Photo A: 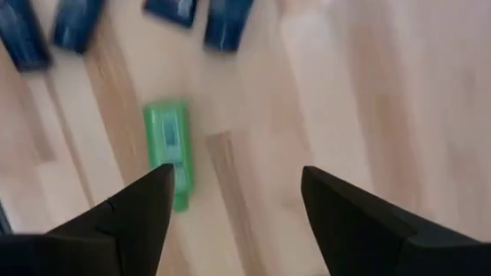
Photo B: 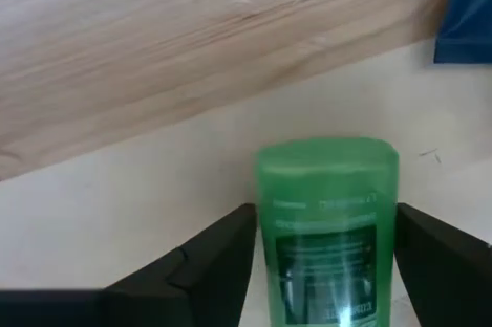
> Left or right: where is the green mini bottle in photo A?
left
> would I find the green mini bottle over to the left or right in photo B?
right
